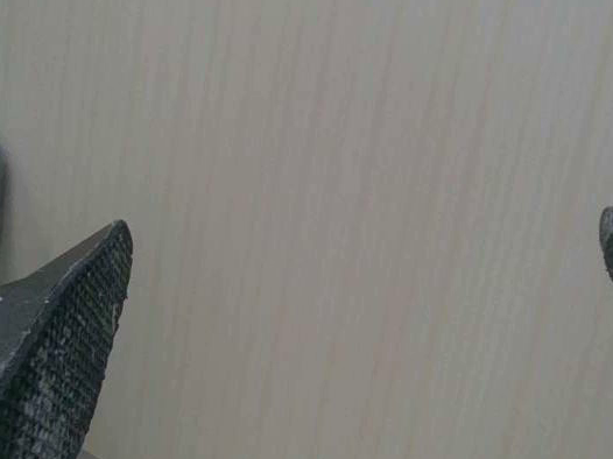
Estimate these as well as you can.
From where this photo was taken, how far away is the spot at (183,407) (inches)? 28.7 in
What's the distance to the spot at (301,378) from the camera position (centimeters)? 64.2 cm
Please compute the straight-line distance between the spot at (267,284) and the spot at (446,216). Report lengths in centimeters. 20.6 cm
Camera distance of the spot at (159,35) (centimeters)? 59.4 cm
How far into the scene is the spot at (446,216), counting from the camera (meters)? 0.523 m
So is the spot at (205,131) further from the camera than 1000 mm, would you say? No
